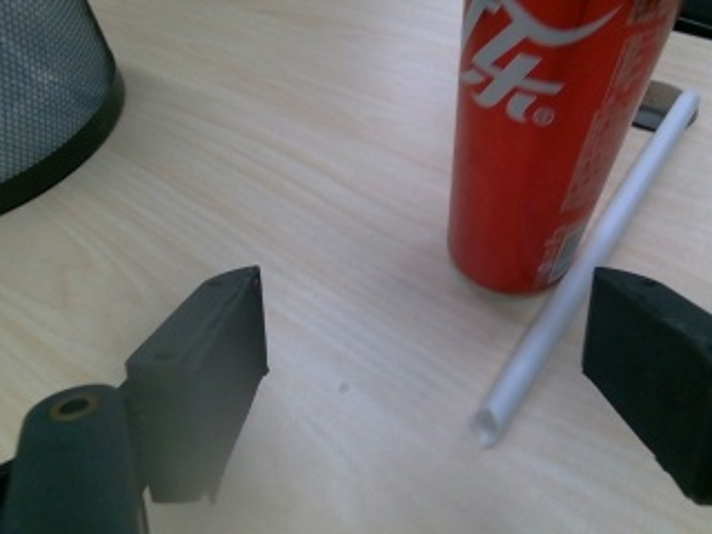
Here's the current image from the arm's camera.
The distance between the camera and the surface at x=381, y=65 comes out to 326 millimetres.
The surface at x=417, y=475 has a depth from the camera of 174 millimetres.
From the lens, the surface at x=366, y=159 is about 274 millimetres away.
The surface at x=325, y=185 has a depth from the camera of 264 millimetres.
Looking through the camera, the surface at x=637, y=510 is about 158 millimetres away.
